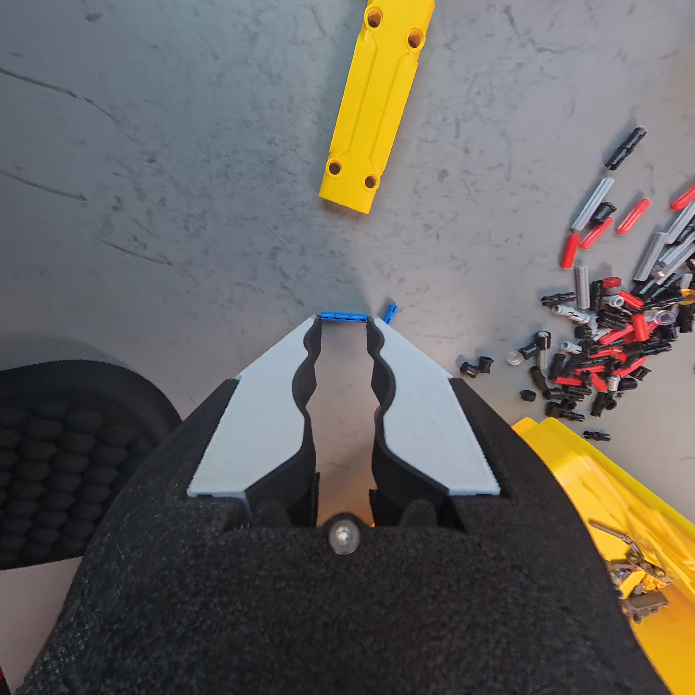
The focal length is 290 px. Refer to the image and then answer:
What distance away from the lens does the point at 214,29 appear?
0.109m

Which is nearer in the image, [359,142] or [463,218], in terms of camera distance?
[359,142]

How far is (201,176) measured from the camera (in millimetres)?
127

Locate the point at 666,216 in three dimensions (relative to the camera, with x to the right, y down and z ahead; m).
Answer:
(0.157, -0.064, 0.143)

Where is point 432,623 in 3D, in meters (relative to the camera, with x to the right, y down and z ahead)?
(0.012, 0.040, 0.042)

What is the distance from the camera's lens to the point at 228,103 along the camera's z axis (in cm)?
11.8

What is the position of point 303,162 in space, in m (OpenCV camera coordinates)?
(-0.019, -0.081, 0.127)

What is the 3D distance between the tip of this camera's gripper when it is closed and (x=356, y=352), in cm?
2.1

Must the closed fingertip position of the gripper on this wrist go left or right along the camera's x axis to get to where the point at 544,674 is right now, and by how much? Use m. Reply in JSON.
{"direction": "right", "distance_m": 0.026}

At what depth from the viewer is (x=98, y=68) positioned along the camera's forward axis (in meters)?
0.111

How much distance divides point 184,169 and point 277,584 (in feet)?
0.496

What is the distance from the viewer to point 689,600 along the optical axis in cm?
24.9

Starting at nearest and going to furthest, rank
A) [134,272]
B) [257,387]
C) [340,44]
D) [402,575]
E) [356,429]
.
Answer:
[402,575] < [257,387] < [340,44] < [134,272] < [356,429]

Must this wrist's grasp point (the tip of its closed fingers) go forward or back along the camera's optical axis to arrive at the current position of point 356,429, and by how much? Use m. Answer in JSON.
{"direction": "forward", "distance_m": 0.032}

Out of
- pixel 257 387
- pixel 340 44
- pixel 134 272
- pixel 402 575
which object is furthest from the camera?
pixel 134 272

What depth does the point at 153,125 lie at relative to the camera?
4.69 inches

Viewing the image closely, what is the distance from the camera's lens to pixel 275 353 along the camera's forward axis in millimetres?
106

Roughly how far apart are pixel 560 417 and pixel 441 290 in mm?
117

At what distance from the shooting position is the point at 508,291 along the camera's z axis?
15.4 cm

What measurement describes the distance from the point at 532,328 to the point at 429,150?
0.108 meters

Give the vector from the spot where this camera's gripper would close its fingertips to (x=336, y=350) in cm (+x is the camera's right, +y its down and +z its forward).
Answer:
(-0.6, 1.6, 1.0)

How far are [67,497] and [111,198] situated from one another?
165mm

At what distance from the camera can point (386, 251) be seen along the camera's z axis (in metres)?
0.144

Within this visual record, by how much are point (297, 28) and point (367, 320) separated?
117mm

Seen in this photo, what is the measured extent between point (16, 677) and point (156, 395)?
35.4 cm

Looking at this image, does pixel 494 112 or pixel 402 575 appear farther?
pixel 494 112

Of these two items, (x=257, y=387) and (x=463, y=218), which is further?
(x=463, y=218)
